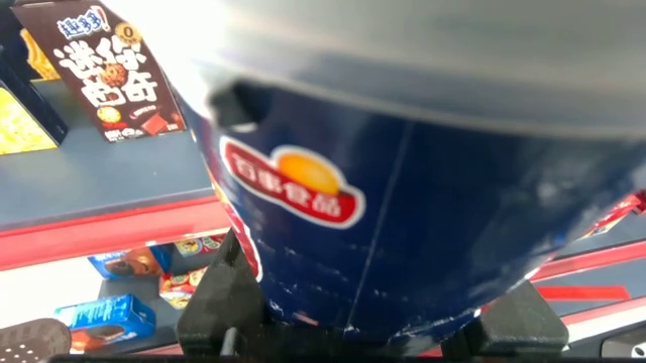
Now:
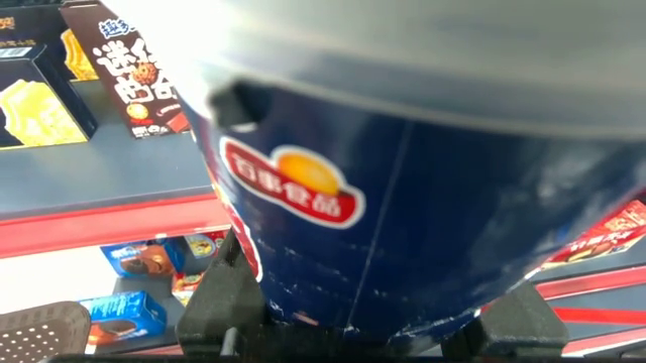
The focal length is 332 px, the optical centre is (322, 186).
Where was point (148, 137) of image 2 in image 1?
[123, 141]
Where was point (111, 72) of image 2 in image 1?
[76, 74]
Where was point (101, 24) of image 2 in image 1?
[60, 23]
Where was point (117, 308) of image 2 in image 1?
[103, 313]
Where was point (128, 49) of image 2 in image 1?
[93, 50]
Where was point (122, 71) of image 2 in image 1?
[89, 73]
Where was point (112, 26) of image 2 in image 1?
[72, 25]
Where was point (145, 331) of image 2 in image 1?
[134, 333]
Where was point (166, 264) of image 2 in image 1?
[152, 265]
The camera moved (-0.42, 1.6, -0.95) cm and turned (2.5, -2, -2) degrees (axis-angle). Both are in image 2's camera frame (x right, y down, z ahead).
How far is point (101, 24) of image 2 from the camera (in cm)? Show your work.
In image 1: (60, 23)
Lens distortion: small
With the camera's turn undone = (60, 23) rotated by (-2.5, 2, 2) degrees = (89, 36)
Parallax in x = 89 - 101 = -12 px
Pixels from centre = 89 - 322 = -233 px
Depth = (focal length * move right - pixels from centre * move ahead) / parallax = (332 * (-0.42) - (-233) * (-0.95)) / (-12) = (-139.44 - 221.35) / (-12) = -360.79 / (-12) = 30.1 cm
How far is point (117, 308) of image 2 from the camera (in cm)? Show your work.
In image 1: (103, 313)
Lens distortion: small
With the camera's turn undone = (103, 313) rotated by (-2.5, 2, 2) degrees = (111, 319)
Parallax in y = 319 - 308 = 11 px
Pixels from centre = 319 - 186 = 133 px
Depth = (focal length * move down - pixels from centre * move ahead) / parallax = (332 * 1.6 - 133 * (-0.95)) / 11 = (531.2 - (-126.35)) / 11 = 657.55 / 11 = 59.8 cm
